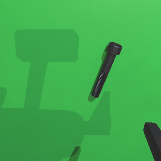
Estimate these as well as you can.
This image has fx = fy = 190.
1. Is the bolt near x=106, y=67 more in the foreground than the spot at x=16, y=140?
Yes
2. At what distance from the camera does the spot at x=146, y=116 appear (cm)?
Approx. 21.1 cm
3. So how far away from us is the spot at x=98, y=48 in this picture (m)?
Approx. 0.178 m
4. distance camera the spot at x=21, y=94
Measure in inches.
Approx. 8.1 in
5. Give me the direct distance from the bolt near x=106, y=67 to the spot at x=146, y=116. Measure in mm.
Approx. 80 mm
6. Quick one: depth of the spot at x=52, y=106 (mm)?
Approx. 211 mm
